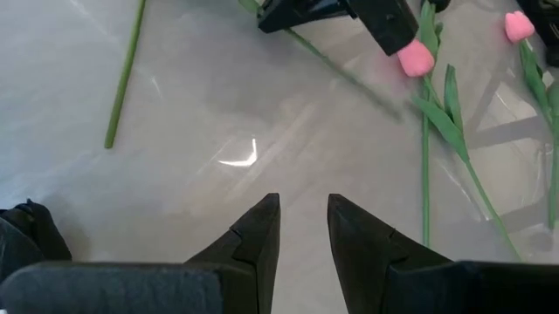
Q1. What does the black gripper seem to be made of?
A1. It seems to be made of black plastic.

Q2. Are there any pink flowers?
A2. Yes, pink tulip-like flowers

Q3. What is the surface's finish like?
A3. Smooth and shiny, with reflections

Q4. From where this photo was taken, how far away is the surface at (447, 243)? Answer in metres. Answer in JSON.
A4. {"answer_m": 0.288}

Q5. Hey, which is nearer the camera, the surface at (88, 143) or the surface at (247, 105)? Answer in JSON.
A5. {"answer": "surface at (88, 143)"}

